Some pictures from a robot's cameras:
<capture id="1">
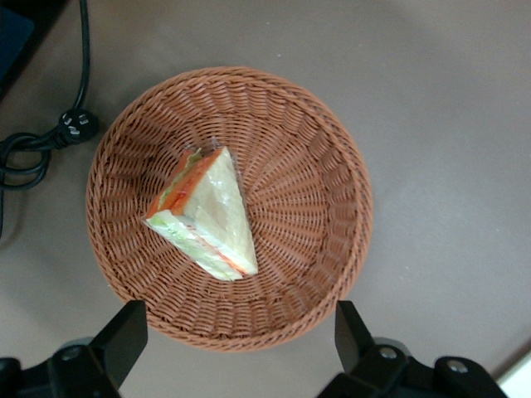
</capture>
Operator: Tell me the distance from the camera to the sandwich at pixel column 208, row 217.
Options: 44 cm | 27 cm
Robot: 27 cm
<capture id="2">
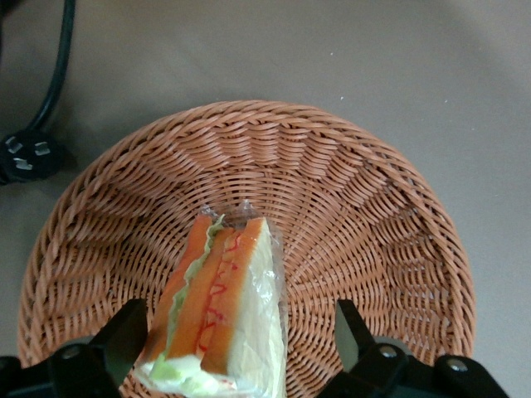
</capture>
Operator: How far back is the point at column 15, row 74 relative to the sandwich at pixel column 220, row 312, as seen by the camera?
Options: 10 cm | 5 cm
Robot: 10 cm
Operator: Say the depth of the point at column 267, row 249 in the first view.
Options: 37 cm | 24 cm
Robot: 37 cm
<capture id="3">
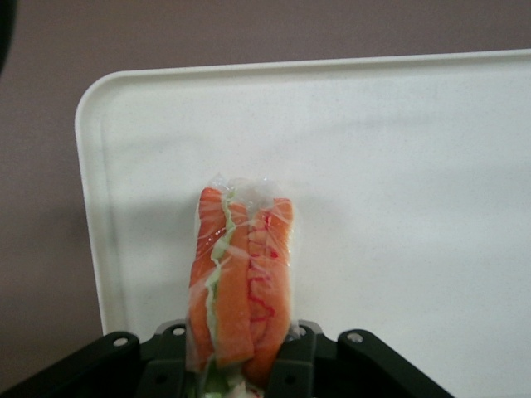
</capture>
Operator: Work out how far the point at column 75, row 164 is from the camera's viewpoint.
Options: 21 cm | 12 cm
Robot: 21 cm
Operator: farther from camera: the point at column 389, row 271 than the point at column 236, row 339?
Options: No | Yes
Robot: Yes
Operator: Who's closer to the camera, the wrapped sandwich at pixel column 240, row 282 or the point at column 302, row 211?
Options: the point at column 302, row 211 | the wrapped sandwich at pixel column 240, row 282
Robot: the wrapped sandwich at pixel column 240, row 282
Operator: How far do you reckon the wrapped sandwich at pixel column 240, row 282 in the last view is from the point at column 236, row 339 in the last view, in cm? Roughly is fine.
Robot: 2 cm
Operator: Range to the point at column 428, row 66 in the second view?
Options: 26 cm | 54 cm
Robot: 26 cm
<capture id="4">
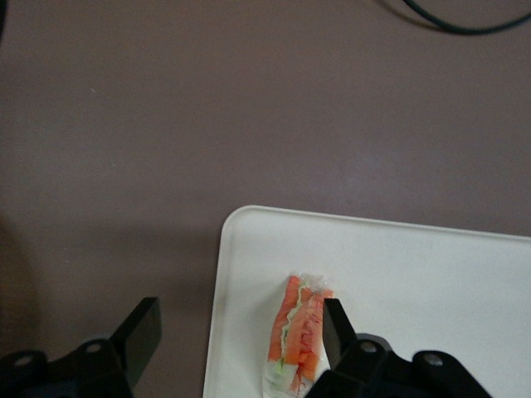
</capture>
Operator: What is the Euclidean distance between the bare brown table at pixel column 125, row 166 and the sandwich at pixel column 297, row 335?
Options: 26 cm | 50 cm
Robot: 26 cm
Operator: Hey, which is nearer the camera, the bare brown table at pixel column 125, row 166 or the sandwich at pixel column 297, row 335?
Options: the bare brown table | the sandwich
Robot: the sandwich
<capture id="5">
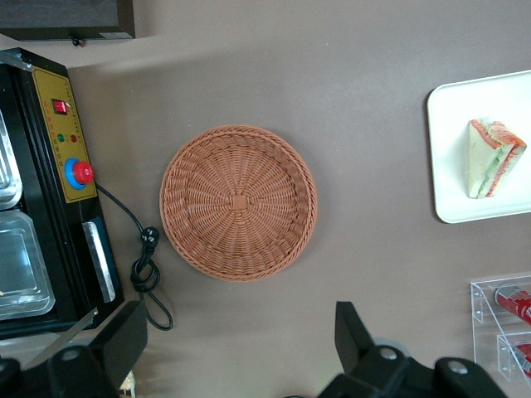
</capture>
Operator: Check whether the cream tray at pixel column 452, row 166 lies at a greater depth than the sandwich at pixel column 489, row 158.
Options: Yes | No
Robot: Yes
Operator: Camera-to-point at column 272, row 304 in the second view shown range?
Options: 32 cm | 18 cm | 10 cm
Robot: 18 cm
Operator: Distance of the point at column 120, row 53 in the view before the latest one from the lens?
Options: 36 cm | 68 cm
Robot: 36 cm
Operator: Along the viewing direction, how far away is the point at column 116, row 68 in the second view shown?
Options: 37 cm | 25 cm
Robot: 25 cm
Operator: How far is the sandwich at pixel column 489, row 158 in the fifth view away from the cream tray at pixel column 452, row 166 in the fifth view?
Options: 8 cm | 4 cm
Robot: 8 cm
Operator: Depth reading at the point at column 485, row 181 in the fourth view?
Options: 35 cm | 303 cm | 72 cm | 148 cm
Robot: 35 cm
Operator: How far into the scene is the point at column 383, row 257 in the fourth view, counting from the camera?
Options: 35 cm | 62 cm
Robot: 35 cm
